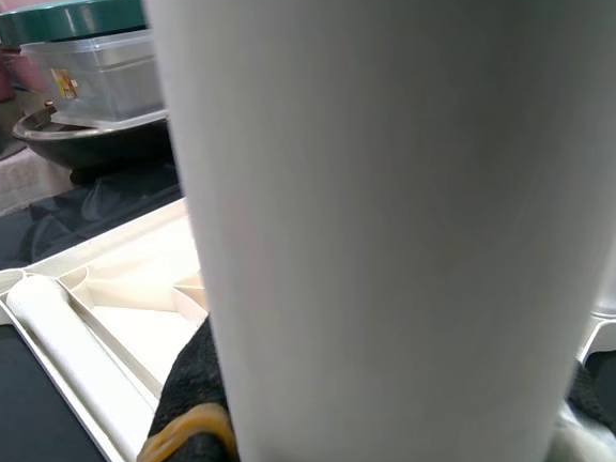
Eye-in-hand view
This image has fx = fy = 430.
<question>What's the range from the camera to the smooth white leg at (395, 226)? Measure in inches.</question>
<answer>1.9 inches.</answer>
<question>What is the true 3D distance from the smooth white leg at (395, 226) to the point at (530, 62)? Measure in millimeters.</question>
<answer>20 millimeters.</answer>
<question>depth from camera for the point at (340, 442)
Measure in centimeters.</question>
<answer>6.1 centimeters.</answer>
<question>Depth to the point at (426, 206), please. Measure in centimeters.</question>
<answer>4.6 centimeters.</answer>
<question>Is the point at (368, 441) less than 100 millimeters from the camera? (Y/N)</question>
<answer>Y.</answer>
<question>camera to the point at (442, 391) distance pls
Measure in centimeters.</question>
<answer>5.5 centimeters.</answer>
